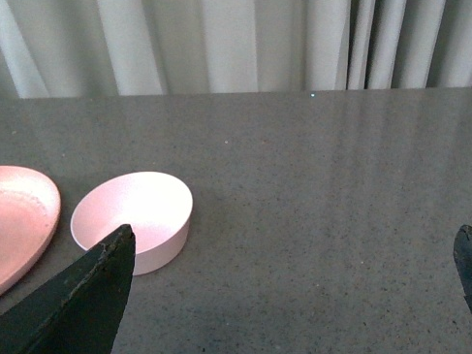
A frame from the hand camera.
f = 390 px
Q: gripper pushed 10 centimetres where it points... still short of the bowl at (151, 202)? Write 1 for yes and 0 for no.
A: 1
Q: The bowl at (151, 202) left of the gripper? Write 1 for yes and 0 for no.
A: 1
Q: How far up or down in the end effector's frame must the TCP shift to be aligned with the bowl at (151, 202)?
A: down by 20.0 centimetres
